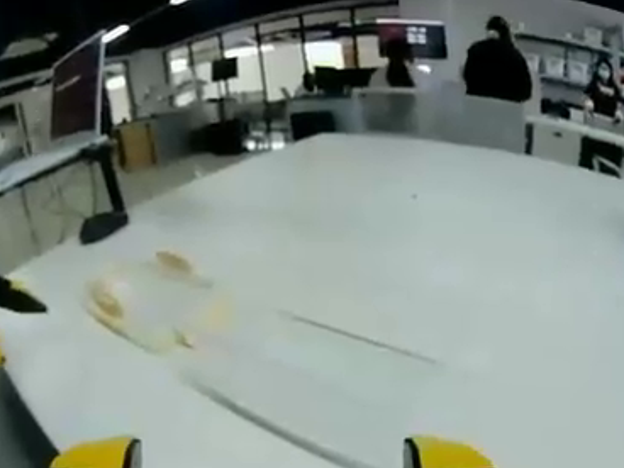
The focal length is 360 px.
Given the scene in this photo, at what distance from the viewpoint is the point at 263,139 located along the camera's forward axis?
5.168 metres

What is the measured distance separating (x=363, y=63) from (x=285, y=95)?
1276 millimetres

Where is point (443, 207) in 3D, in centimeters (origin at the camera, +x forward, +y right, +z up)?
(56.1, 21.5, 4.6)

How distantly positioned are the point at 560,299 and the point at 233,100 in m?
5.439

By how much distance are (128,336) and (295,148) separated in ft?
2.814

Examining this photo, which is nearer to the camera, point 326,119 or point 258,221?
point 258,221

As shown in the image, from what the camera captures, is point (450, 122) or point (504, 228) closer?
point (504, 228)

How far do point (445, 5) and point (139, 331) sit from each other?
536.8 centimetres

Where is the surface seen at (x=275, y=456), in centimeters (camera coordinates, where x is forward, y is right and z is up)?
(19.0, -1.9, -13.7)

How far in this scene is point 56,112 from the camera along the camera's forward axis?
0.751 meters

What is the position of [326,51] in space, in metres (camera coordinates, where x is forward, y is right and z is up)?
(4.925, 0.280, 2.748)

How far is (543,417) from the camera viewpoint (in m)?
0.193

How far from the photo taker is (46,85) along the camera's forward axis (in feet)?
13.142

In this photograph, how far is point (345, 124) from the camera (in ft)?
14.746

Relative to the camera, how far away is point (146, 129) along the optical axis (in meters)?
4.371

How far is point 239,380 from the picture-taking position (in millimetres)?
251

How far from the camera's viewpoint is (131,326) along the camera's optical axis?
12.27 inches

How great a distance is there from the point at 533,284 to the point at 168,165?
4917 mm

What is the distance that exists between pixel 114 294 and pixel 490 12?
5299 mm

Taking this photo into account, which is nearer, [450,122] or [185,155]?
[450,122]

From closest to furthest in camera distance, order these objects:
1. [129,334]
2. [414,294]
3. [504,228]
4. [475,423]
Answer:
[475,423]
[129,334]
[414,294]
[504,228]

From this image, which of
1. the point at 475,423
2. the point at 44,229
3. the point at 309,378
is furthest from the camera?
the point at 44,229

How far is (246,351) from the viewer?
11.04 inches
